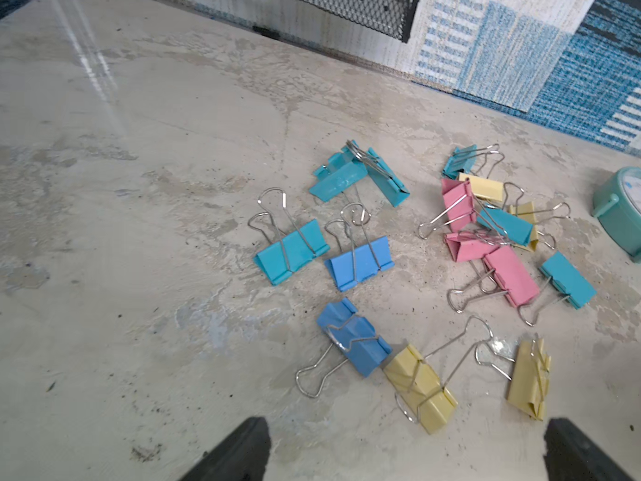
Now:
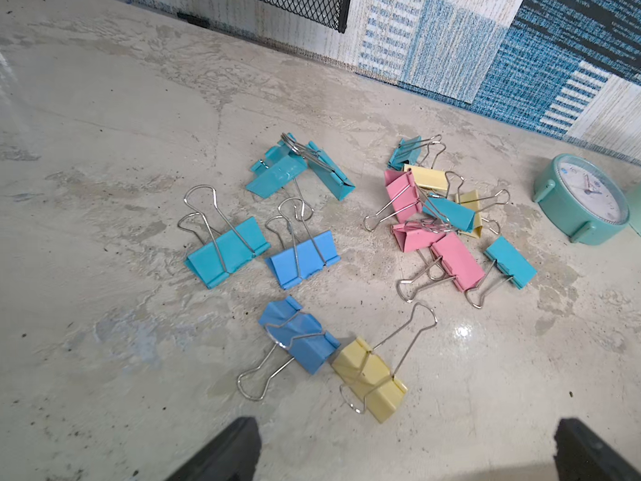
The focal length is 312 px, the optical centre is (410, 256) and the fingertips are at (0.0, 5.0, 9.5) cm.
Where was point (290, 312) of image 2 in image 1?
[347, 314]
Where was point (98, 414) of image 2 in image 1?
[176, 394]
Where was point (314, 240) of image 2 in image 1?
[371, 245]
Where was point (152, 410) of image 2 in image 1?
[221, 396]
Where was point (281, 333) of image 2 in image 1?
[340, 334]
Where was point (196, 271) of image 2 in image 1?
[263, 267]
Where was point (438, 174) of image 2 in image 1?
[495, 185]
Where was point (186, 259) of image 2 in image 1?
[255, 256]
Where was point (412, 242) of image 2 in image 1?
[465, 252]
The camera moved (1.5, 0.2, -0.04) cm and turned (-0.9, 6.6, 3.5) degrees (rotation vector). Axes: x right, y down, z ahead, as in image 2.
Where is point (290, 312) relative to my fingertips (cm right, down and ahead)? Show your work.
Match in image 1: (347, 314)
Lens distortion: small
Without the rotation = (347, 314) rotated by (0.9, -6.6, -3.5) degrees = (312, 316)
Disparity in x = 312 - 290 = 22 px
Pixels from centre = 312 - 410 = -98 px
Depth = (focal length * move right - pixels from centre * move ahead) / disparity = (312 * 1.5 - (-98) * (-0.04)) / 22 = (468 - 3.92) / 22 = 464.08 / 22 = 21.1 cm
Right of the camera: about -8.1 cm
Down from the camera: about 3.6 cm
From the fingertips = (right, down, depth) - fingertips = (-8.1, 3.6, 21.1) - (0.0, 5.0, 9.5) = (-8.1, -1.4, 11.6) cm
Is that point where the fingertips would close? no
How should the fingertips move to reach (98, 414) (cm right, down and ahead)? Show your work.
Match in image 1: (176, 394)
Lens distortion: small
Without the rotation = (176, 394) rotated by (0.9, -6.6, -3.5) degrees = (126, 418)
Disparity in x = 126 - 98 = 28 px
Pixels from centre = 126 - 410 = -284 px
Depth = (focal length * move right - pixels from centre * move ahead) / disparity = (312 * 1.5 - (-284) * (-0.04)) / 28 = (468 - 11.36) / 28 = 456.64 / 28 = 16.3 cm
Right of the camera: about -16.3 cm
Down from the camera: about 7.8 cm
From the fingertips = (right, down, depth) - fingertips = (-16.3, 7.8, 16.3) - (0.0, 5.0, 9.5) = (-16.3, 2.8, 6.8) cm
Is that point where the fingertips would close? no
